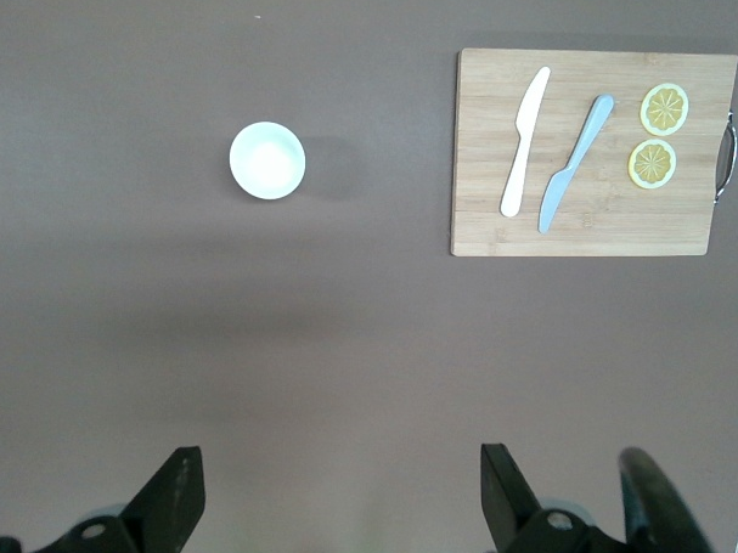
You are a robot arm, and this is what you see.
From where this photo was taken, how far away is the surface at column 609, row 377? 24.9 inches
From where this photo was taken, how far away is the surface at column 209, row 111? 21.3 inches
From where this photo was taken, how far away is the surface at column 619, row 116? 21.7 inches
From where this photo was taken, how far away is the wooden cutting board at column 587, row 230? 22.8 inches
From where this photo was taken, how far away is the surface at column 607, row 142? 21.9 inches
